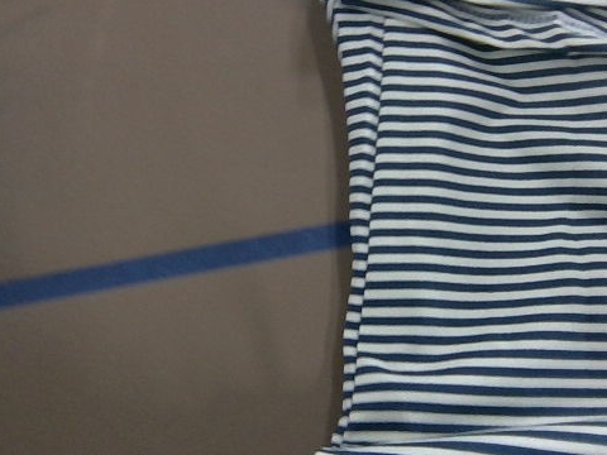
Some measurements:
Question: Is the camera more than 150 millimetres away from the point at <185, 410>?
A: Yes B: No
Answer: A

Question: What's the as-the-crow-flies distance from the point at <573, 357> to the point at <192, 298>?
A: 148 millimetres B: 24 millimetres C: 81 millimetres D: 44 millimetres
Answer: A

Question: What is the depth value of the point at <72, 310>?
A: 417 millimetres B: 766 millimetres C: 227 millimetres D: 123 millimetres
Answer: C

